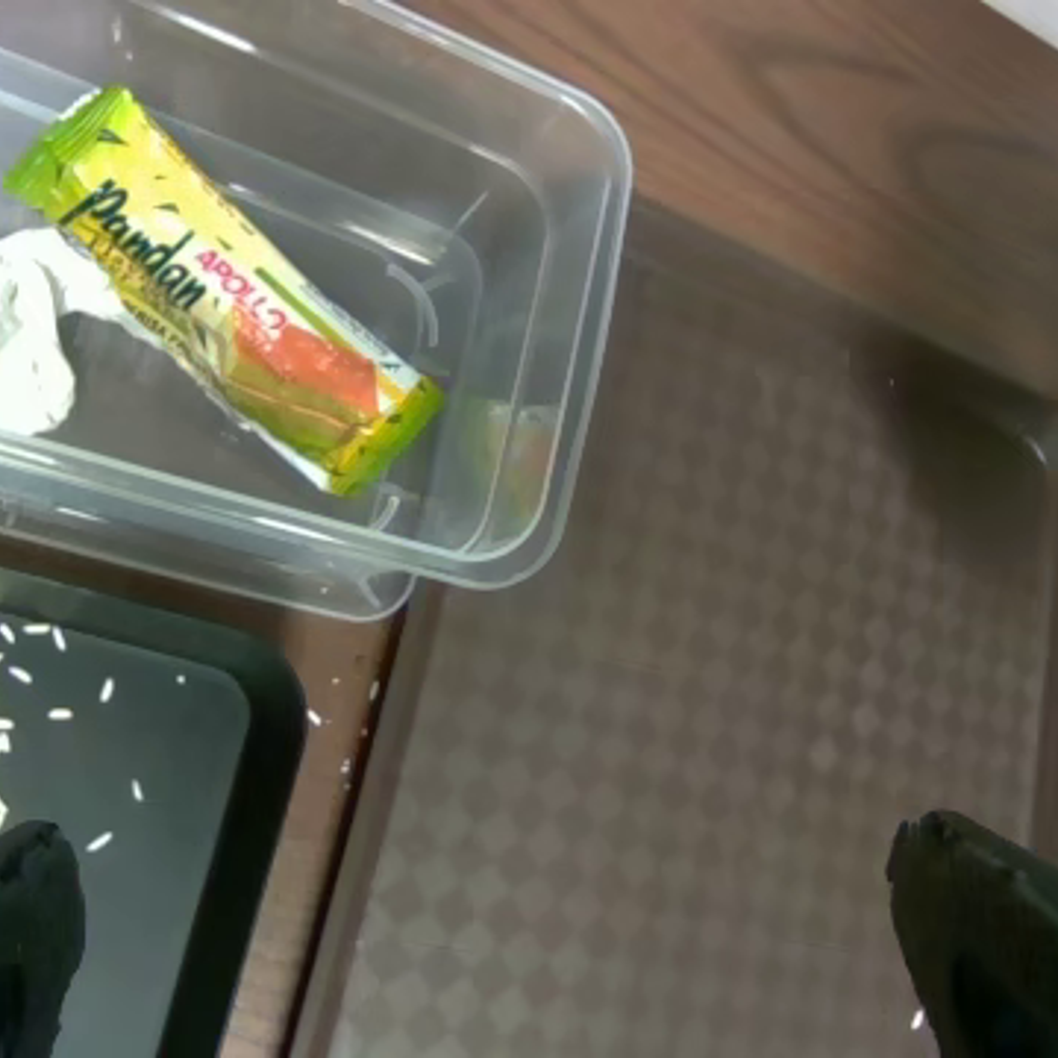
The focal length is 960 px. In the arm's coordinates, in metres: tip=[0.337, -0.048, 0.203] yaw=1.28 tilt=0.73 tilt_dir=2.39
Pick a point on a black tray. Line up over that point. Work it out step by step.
Black tray: at (195, 733)
Where the gripper would land: (212, 757)
Gap right in the image ≈ -0.005 m
Gap up in the image ≈ 0.007 m
Image right, in the arm's axes = (cos(yaw), sin(yaw)) = (cos(1.28), sin(1.28)) = (0.287, 0.958)
Image up, in the arm's axes = (-sin(yaw), cos(yaw)) = (-0.958, 0.287)
Move = gap right * image right + gap up * image up = -0.005 * (0.287, 0.958) + 0.007 * (-0.958, 0.287) = (-0.008, -0.003) m
Target = tip + move = (0.337, -0.048) + (-0.008, -0.003) = (0.329, -0.051) m
Length of the move = sqrt((-0.008)^2 + (-0.003)^2) = 0.009 m
Lined up before the move (within 0.02 m)? 0.009 < 0.02, so yes
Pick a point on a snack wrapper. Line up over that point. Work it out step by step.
Snack wrapper: at (286, 362)
Where the gripper would land: (212, 757)
Gap right in the image ≈ 0.013 m
Gap up in the image ≈ 0.120 m
Image right, in the arm's axes = (cos(yaw), sin(yaw)) = (cos(1.28), sin(1.28)) = (0.287, 0.958)
Image up, in the arm's axes = (-sin(yaw), cos(yaw)) = (-0.958, 0.287)
Move = gap right * image right + gap up * image up = 0.013 * (0.287, 0.958) + 0.120 * (-0.958, 0.287) = (-0.111, 0.047) m
Target = tip + move = (0.337, -0.048) + (-0.111, 0.047) = (0.226, -0.001) m
Length of the move = sqrt((-0.111)^2 + 0.047^2) = 0.121 m
Lined up before the move (within 0.02 m)? 0.121 >= 0.02, so no
